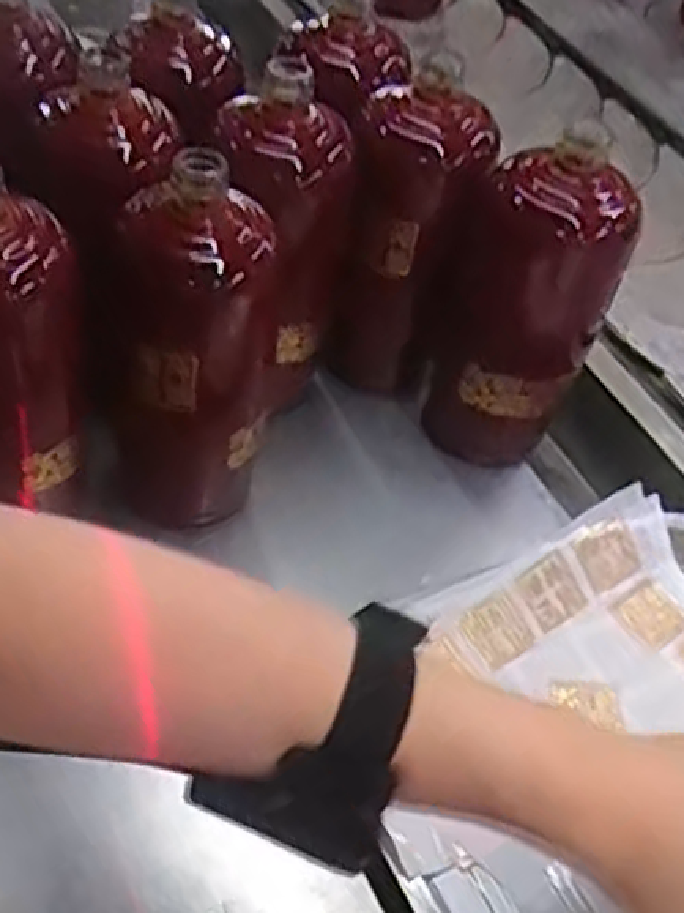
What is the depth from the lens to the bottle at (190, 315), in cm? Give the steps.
Edges: (205, 147), (166, 528)
Actual span across the view ≈ 19.4 cm
Apparent span = sqrt((205 - 166)^2 + (528 - 147)^2) = 383 px
Focal length ≈ 1040 px
Distance from the camera = focal length * actual span / apparent span = 1040 * 19.4 / 383 = 52.7 cm
